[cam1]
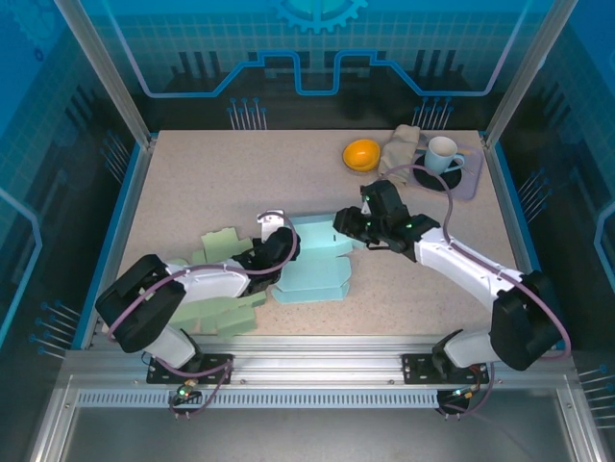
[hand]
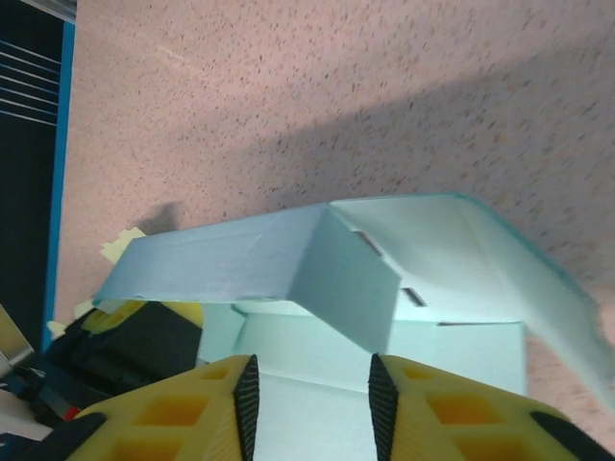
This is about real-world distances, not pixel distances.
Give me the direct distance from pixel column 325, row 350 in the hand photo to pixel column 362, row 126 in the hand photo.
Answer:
15.3 centimeters
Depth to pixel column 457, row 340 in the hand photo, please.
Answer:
18.4 centimeters
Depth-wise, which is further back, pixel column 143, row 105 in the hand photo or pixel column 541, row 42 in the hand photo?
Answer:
Pixel column 143, row 105 in the hand photo
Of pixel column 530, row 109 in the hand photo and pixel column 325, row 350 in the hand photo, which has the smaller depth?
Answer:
Pixel column 530, row 109 in the hand photo
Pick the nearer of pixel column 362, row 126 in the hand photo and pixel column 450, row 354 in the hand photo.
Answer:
Pixel column 450, row 354 in the hand photo
